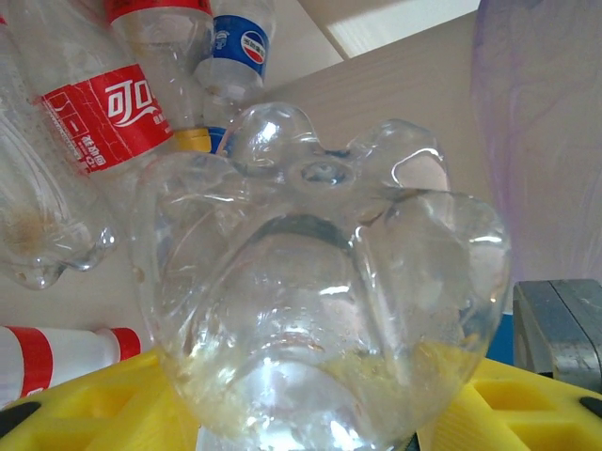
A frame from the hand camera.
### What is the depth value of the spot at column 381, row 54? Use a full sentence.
The distance between the lens and the spot at column 381, row 54 is 0.270 m.

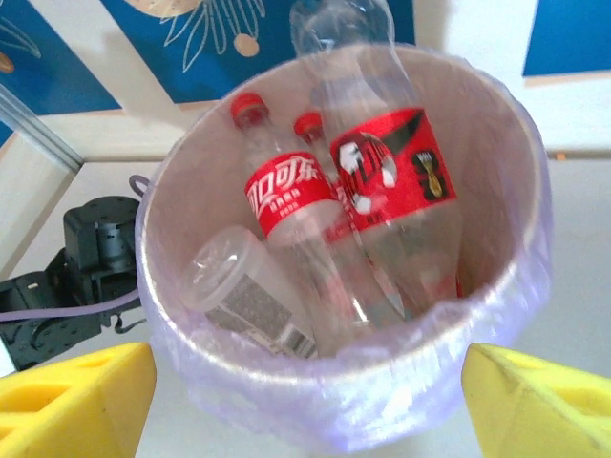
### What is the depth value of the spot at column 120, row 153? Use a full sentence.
The distance between the lens and the spot at column 120, row 153 is 0.842 m.

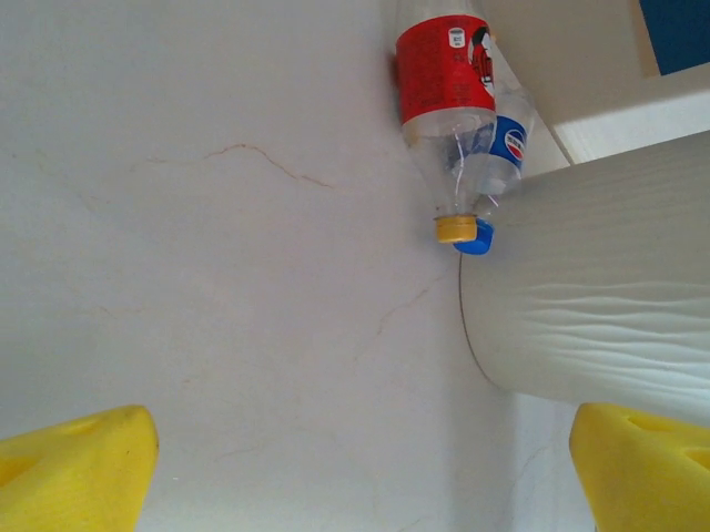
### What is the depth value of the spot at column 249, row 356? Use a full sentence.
The distance between the lens and the spot at column 249, row 356 is 0.233 m.

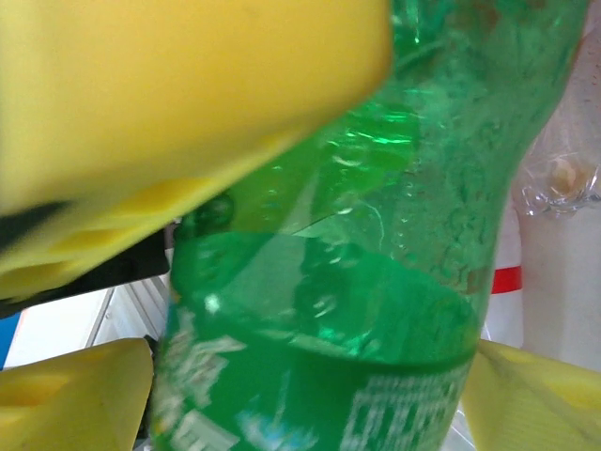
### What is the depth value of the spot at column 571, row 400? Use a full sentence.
The distance between the lens and the spot at column 571, row 400 is 0.072 m.

